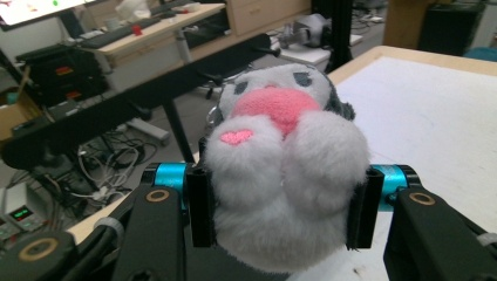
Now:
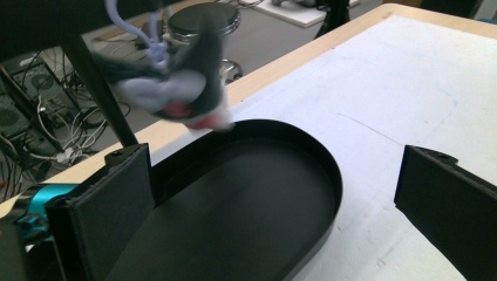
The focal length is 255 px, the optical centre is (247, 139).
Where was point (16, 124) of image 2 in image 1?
[62, 167]
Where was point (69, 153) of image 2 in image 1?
[104, 192]
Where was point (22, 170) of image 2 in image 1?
[64, 208]
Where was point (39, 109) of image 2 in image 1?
[80, 153]
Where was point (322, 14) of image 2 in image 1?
[327, 53]
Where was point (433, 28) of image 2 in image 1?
[415, 65]
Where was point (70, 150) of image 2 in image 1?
[105, 188]
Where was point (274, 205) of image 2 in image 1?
hidden
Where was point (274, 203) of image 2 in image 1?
hidden
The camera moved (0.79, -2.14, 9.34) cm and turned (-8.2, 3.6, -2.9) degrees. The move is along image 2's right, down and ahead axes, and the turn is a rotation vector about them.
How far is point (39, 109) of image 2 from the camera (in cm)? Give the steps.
Match in image 1: (80, 153)
Lens distortion: small
Without the rotation = (80, 153) rotated by (8.2, -3.6, 2.9) degrees = (56, 107)
Shift in x = 56 - 39 = 17 px
Pixels from centre = 56 - 247 = -191 px
Depth = (focal length * move right - pixels from centre * move ahead) / shift = (255 * 0.79 - (-191) * 9.34) / 17 = (201.45 - (-1783.94)) / 17 = 1985.39 / 17 = 116.8 cm
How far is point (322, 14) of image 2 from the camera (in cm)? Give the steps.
Match in image 1: (327, 53)
Lens distortion: small
Without the rotation = (327, 53) rotated by (8.2, -3.6, 2.9) degrees = (319, 16)
Shift in x = 319 - 322 = -3 px, too small to triangulate
Depth: about 203.2 cm
